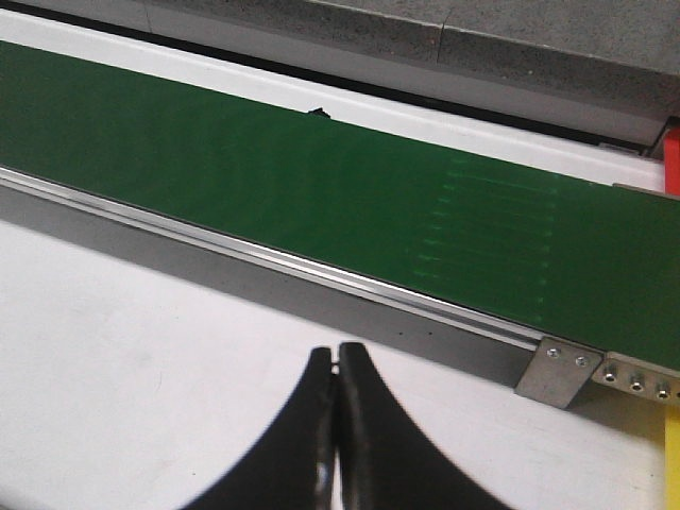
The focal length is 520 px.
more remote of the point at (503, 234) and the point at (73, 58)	point at (73, 58)
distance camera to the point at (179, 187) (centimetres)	38.6
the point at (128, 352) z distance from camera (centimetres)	37.3
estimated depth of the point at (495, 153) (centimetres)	52.8
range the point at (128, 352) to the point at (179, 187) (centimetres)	12.3
